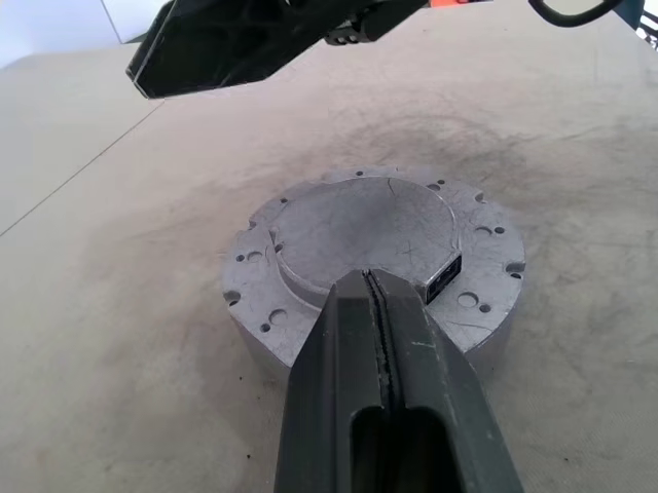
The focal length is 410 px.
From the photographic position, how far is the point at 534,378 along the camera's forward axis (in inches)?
4.76

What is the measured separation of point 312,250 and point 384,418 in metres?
0.075

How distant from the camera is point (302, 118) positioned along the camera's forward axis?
0.281 meters

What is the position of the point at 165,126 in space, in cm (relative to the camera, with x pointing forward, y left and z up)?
(30.4, 12.6, 9.4)

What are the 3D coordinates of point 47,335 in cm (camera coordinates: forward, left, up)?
(16.2, 11.5, -3.5)

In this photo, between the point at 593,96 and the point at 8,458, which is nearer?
the point at 8,458

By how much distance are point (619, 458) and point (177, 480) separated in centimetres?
11.8

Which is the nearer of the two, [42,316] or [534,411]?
[534,411]

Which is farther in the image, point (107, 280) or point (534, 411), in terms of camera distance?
point (107, 280)

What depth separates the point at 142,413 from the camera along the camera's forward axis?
0.427ft

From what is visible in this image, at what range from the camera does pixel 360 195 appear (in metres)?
0.142

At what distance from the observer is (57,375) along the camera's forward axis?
14.7 cm

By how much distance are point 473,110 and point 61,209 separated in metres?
0.259

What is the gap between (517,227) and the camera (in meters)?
0.171

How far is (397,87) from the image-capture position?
11.56 inches

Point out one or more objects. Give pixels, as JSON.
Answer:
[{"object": "lid", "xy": [374, 263]}]

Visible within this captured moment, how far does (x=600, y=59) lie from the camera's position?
28.0 cm

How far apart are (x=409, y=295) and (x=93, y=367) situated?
0.127 m
